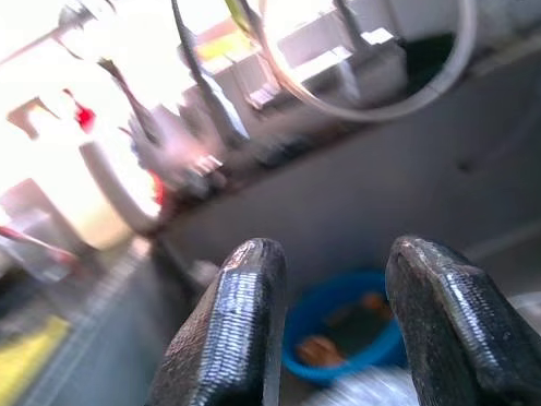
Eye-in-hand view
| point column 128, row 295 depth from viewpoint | 442 mm |
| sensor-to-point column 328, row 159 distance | 523 mm |
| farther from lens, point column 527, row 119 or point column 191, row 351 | point column 527, row 119 |
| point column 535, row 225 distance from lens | 526 mm |
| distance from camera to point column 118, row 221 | 562 mm |
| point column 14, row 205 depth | 607 mm |
